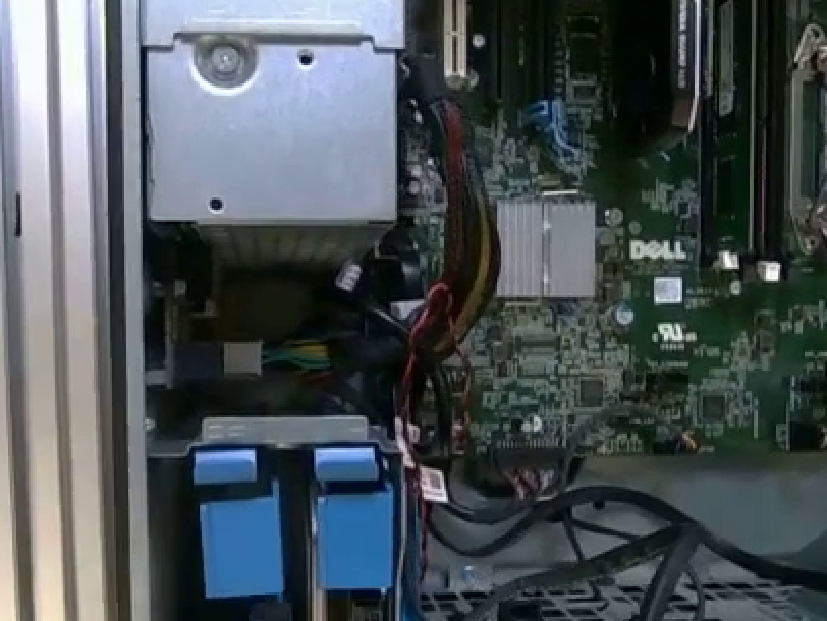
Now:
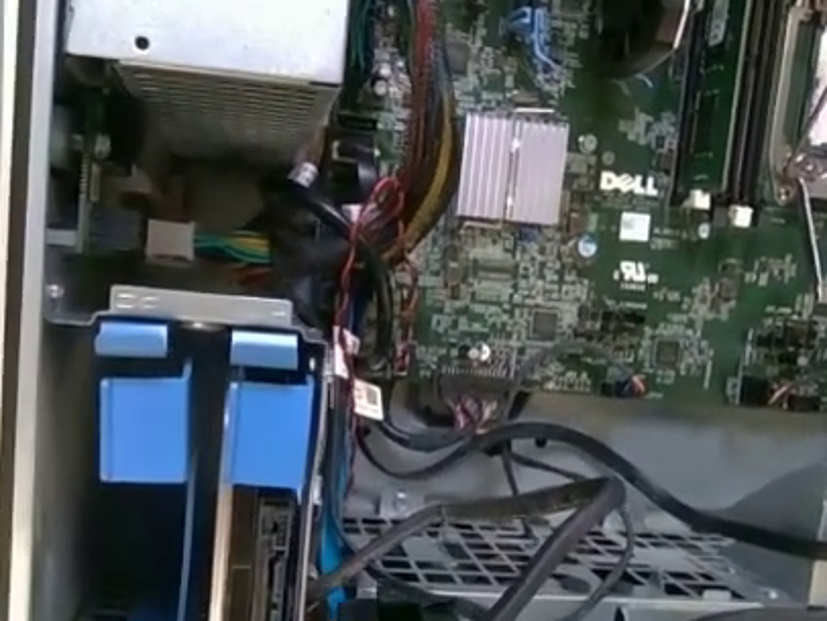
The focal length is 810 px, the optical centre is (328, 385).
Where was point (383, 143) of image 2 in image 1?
[421, 237]
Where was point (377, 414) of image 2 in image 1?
[442, 496]
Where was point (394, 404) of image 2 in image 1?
[453, 480]
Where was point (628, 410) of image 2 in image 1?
[681, 465]
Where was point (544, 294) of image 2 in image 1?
[588, 362]
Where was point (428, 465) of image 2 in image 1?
[495, 538]
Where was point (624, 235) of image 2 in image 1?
[658, 299]
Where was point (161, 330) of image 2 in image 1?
[250, 455]
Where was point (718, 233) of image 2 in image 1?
[749, 288]
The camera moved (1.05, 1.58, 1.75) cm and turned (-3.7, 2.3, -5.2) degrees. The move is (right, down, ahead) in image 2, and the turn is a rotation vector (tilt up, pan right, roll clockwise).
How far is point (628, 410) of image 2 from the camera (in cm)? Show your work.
Match in image 1: (681, 465)
Lens distortion: small
Corrected for the turn = (681, 465) rotated by (3.7, -2.3, 5.2) degrees = (635, 441)
Shift in y = 441 − 410 = 31 px
Pixels from centre = 441 − 385 = 56 px
Depth = (focal length × move down − pixels from centre × move ahead) ÷ shift = (810 × 1.58 − 56 × 1.75) ÷ 31 = (1279.8 − 98) ÷ 31 = 1181.8 ÷ 31 = 38.1 cm
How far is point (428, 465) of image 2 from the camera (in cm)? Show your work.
Match in image 1: (495, 538)
Lens distortion: small
Corrected for the turn = (495, 538) rotated by (3.7, -2.3, 5.2) degrees = (448, 496)
Shift in y = 496 − 465 = 31 px
Pixels from centre = 496 − 385 = 111 px
Depth = (focal length × move down − pixels from centre × move ahead) ÷ shift = (810 × 1.58 − 111 × 1.75) ÷ 31 = (1279.8 − 194.25) ÷ 31 = 1085.55 ÷ 31 = 35.0 cm
